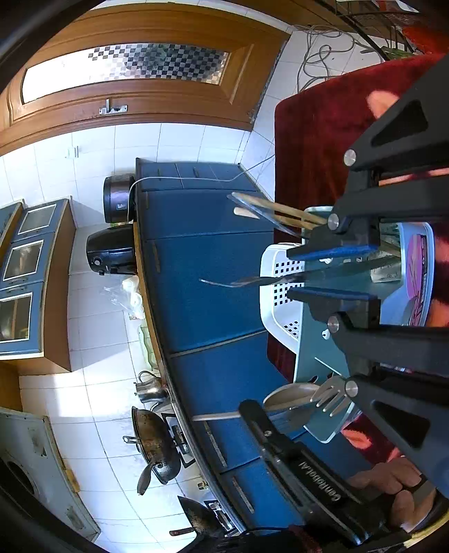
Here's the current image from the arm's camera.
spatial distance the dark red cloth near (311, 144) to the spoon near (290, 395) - 329 mm
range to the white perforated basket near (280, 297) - 308 mm
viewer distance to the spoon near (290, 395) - 160 mm
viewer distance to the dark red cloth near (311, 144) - 266 mm
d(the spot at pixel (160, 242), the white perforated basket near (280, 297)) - 644 mm
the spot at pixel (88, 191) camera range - 1133 mm
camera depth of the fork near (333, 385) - 163 mm
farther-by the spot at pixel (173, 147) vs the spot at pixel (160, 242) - 379 mm
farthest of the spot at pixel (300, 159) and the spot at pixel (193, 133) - The spot at pixel (193, 133)
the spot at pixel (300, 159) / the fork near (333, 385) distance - 315 mm
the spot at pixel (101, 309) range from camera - 1036 mm
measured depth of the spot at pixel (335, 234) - 81 mm
